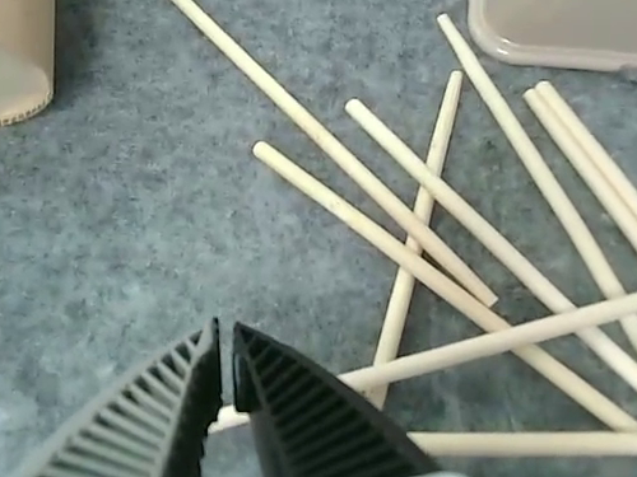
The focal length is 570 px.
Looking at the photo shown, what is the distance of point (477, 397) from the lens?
6.91 inches

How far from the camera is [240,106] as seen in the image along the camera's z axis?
0.698 ft

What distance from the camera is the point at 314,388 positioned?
10.5 cm

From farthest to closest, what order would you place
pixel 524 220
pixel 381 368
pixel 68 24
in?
pixel 68 24, pixel 524 220, pixel 381 368

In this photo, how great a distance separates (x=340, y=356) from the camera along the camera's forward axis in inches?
7.07

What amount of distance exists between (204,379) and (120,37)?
0.546ft

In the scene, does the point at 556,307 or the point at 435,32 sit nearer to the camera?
the point at 556,307

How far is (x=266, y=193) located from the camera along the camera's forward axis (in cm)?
20.0

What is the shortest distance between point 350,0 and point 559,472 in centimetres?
18.3

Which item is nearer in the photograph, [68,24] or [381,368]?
[381,368]

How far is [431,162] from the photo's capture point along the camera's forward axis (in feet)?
0.66

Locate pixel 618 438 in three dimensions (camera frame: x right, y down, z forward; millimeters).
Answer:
(83, 55, 165)

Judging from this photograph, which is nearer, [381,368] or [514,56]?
[381,368]

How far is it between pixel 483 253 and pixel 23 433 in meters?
0.15

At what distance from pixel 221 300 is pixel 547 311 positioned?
10.3 cm

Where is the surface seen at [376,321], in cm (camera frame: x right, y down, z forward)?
(1.8, 2.6, 18.4)

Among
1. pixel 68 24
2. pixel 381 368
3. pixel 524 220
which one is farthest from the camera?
pixel 68 24

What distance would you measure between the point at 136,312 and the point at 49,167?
0.07 meters

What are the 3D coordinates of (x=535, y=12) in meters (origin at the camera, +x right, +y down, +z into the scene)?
(0.073, -0.077, 0.200)

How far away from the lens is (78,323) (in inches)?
7.13

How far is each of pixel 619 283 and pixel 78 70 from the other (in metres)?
0.20

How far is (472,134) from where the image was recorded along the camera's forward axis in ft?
0.69

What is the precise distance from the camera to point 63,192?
198mm
